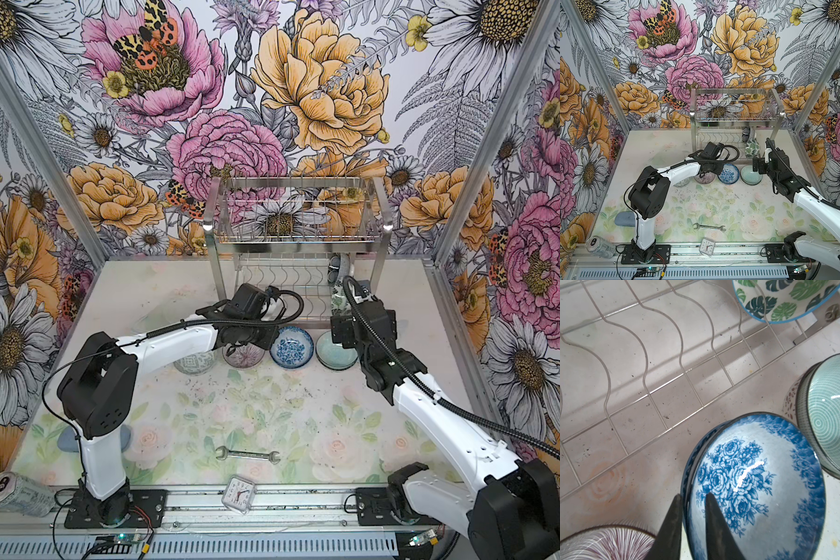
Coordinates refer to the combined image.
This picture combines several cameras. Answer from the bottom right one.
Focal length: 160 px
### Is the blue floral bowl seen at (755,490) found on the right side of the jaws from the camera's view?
yes

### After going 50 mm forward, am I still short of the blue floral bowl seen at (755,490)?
no

